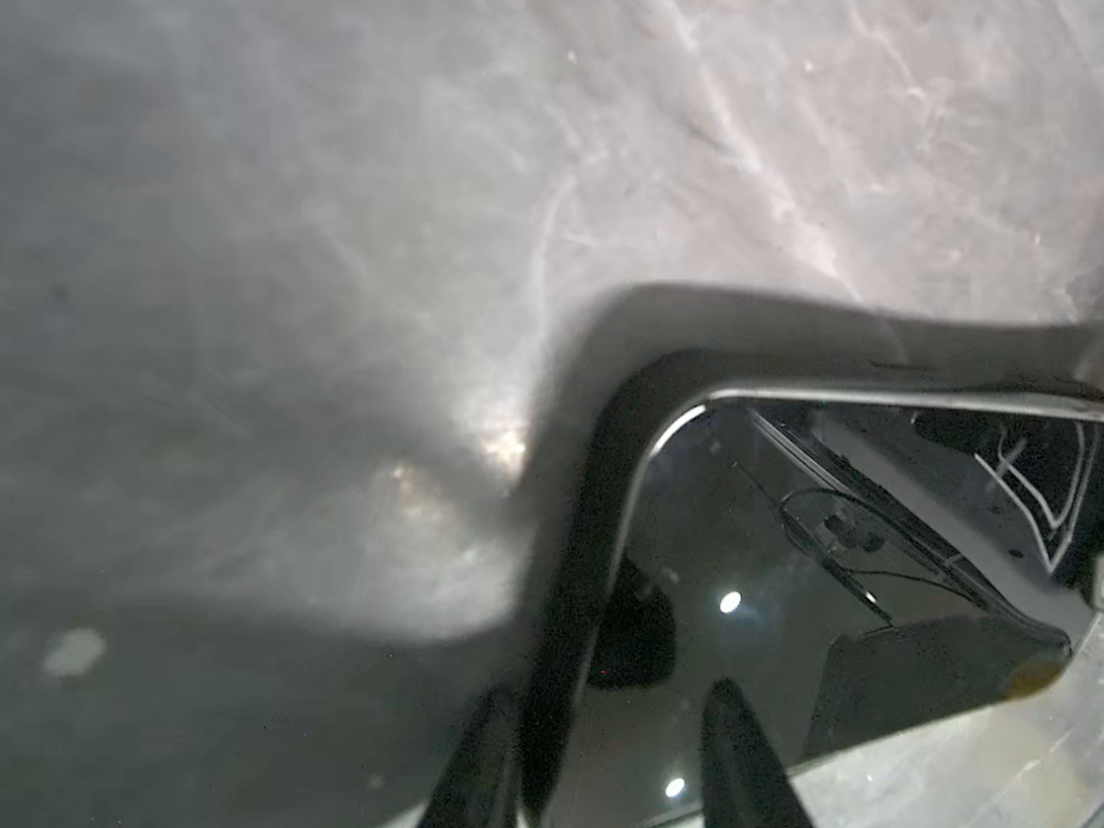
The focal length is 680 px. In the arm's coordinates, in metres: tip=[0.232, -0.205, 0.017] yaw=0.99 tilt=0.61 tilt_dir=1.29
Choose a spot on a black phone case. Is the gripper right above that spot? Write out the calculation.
Black phone case: at (579, 519)
Spot straight below the gripper: (614, 726)
Error right in the image ≈ -0.001 m
Error up in the image ≈ 0.027 m
Image right, in the arm's axes = (cos(yaw), sin(yaw)) = (cos(0.99), sin(0.99)) = (0.549, 0.836)
Image up, in the arm's axes = (-sin(yaw), cos(yaw)) = (-0.836, 0.549)
Move = error right * image right + error up * image up = -0.001 * (0.549, 0.836) + 0.027 * (-0.836, 0.549) = (-0.023, 0.014) m
Goal = tip + move = (0.232, -0.205) + (-0.023, 0.014) = (0.209, -0.191) m
Length of the move = sqrt((-0.023)^2 + 0.014^2) = 0.027 m
Lined up (within 0.02 m)? 0.027 >= 0.02, so no
